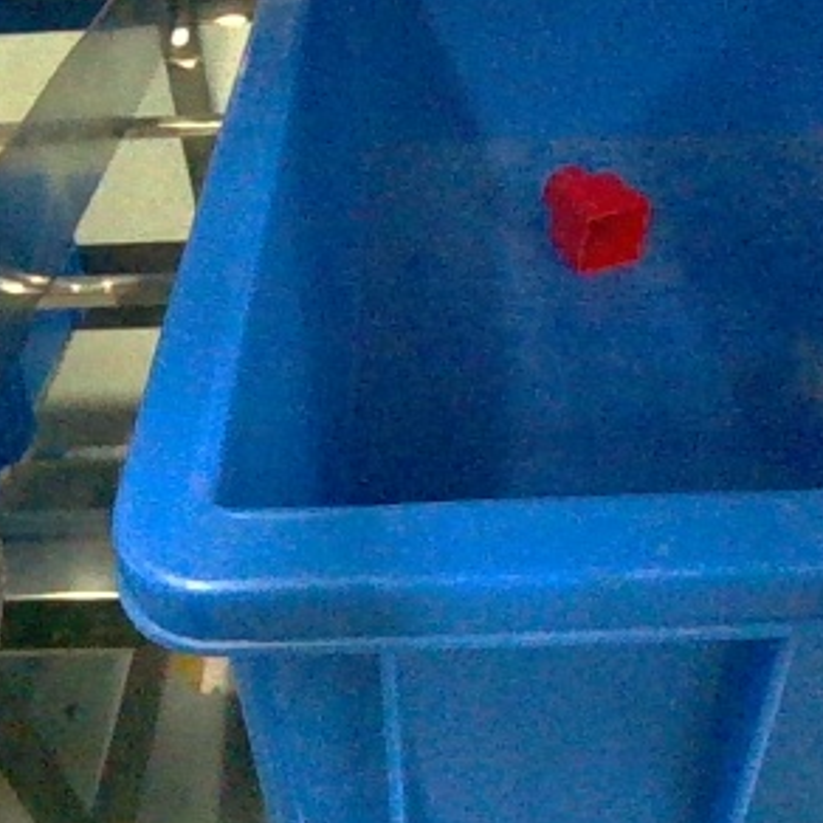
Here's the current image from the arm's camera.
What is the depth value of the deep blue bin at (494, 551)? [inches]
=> 6.5 in
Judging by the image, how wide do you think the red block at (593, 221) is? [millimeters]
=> 51 mm
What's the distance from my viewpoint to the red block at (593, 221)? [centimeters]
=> 52.2 cm
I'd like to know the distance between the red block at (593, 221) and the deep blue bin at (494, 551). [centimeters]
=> 37.4 cm
